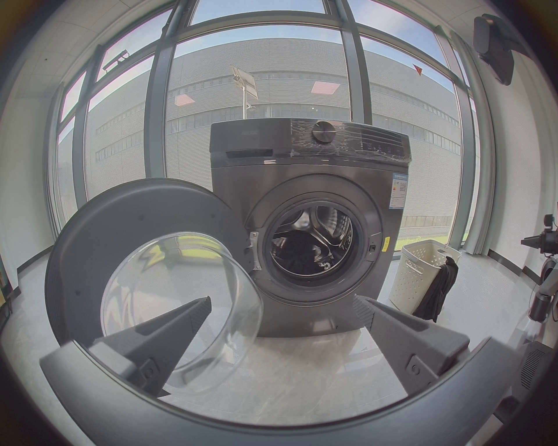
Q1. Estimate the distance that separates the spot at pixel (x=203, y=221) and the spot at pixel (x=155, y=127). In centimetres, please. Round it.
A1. 121

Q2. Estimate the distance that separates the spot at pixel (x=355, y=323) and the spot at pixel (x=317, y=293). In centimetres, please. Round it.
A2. 31

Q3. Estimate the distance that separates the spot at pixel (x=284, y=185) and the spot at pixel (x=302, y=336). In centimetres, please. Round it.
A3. 65

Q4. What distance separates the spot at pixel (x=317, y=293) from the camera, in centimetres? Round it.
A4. 51

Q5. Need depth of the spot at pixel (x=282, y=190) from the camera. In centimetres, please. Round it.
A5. 40

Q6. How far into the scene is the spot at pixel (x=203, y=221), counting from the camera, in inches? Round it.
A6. 10

